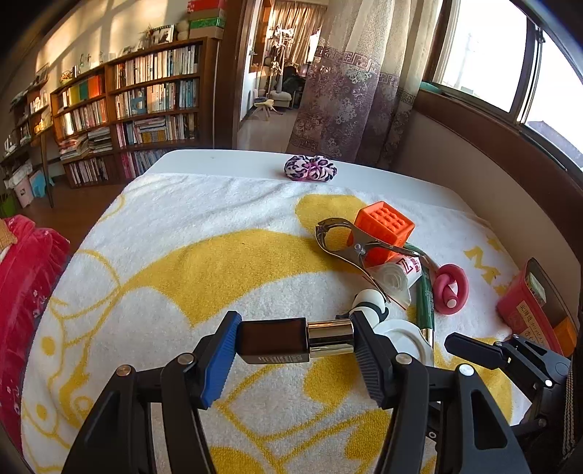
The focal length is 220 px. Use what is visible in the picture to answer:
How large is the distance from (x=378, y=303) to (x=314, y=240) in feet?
0.367

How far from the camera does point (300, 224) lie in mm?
281

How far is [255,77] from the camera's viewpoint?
2733mm

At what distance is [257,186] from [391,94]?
73.6 centimetres

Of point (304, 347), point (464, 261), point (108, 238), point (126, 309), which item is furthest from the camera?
point (464, 261)

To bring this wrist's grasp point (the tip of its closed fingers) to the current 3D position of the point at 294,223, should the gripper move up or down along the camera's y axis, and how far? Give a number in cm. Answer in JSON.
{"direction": "up", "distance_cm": 7.7}

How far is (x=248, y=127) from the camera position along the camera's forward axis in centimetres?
271.1

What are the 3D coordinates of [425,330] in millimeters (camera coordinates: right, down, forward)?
(124, 70, 180)

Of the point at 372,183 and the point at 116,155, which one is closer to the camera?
the point at 372,183

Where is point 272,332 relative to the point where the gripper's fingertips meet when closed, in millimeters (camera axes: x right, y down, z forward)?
(-11, 3, -22)

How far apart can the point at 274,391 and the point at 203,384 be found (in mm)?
92

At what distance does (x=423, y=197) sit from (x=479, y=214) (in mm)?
242

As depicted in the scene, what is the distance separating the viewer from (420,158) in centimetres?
74.0

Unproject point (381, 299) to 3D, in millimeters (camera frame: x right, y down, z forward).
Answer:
(76, 38, 186)

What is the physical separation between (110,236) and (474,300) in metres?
0.491

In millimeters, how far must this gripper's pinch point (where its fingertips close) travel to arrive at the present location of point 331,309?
79

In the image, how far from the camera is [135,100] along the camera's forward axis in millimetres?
983

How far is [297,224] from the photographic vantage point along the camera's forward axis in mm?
279

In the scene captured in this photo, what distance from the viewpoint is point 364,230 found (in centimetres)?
23.8

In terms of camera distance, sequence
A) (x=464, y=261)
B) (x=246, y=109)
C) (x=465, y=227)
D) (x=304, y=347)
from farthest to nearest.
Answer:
(x=246, y=109)
(x=465, y=227)
(x=464, y=261)
(x=304, y=347)

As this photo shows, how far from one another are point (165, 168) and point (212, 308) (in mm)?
332

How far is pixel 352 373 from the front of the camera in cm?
15.7

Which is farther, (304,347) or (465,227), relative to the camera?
(465,227)

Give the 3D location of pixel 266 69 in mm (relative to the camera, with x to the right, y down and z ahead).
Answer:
(-518, -3333, 2959)

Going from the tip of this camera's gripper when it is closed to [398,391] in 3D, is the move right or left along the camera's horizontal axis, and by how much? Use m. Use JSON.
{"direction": "right", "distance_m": 0.037}

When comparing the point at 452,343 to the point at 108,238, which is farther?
the point at 108,238

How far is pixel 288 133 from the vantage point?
2677mm
